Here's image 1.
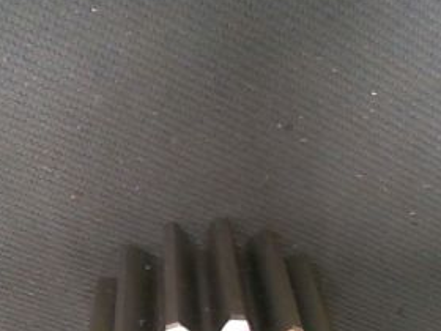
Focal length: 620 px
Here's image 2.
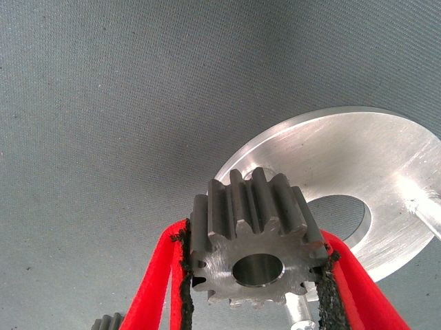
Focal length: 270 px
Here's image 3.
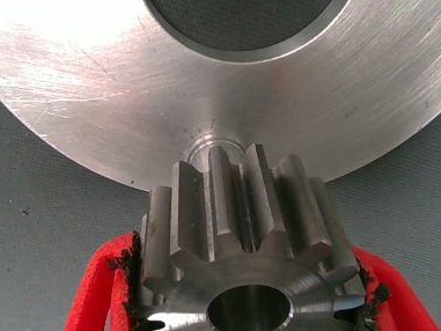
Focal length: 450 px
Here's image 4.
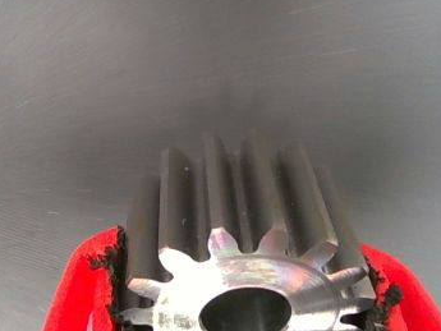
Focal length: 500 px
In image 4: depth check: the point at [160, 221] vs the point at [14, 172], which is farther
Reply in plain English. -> That's the point at [14, 172].
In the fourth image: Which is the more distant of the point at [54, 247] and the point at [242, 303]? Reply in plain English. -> The point at [54, 247] is further away.
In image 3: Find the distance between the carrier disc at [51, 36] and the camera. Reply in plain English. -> Depth: 3.9in.
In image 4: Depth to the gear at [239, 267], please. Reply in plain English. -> 3.0in from the camera.
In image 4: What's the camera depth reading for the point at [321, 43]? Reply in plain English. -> Around 4.7in.
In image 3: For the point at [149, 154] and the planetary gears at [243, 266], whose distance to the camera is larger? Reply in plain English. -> The point at [149, 154], I'd say.
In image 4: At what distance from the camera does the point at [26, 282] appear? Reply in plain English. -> I'd estimate 6.1in.
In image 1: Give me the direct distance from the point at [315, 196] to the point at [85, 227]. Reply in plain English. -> Just about 1.5in.
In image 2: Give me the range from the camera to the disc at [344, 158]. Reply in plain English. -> Roughly 4.8in from the viewpoint.
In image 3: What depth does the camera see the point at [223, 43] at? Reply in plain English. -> Maybe 4.3in.
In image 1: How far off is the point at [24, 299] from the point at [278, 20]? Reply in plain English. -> ~2.4in
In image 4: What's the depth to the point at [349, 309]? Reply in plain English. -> 3.3in from the camera.
